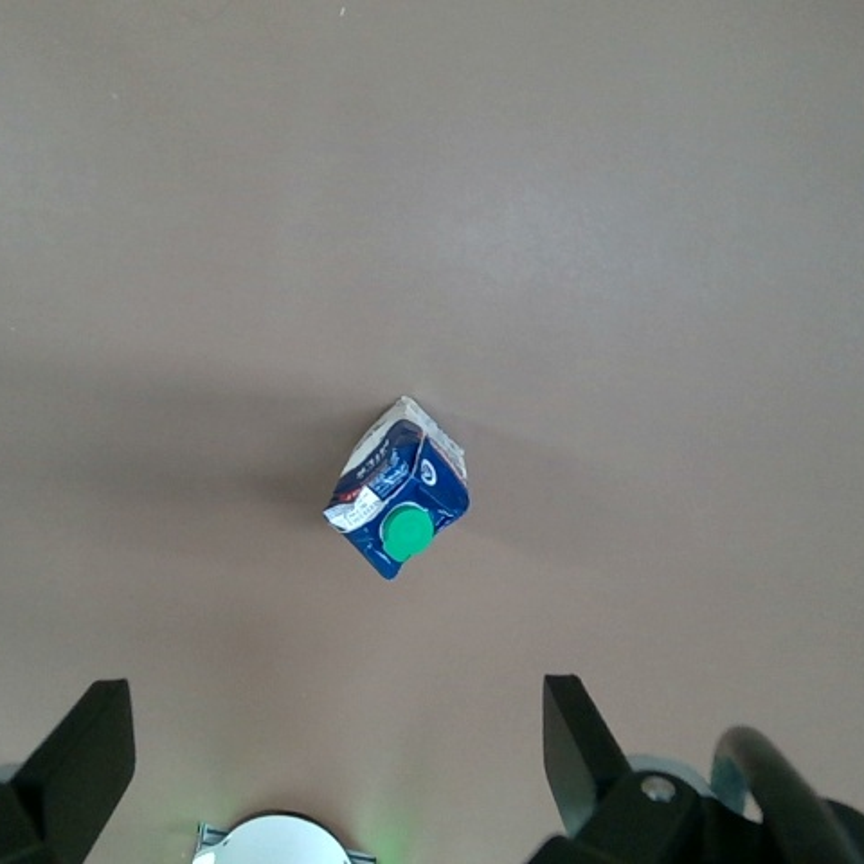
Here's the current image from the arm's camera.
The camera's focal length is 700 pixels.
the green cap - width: 35 millimetres
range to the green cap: 435 millimetres
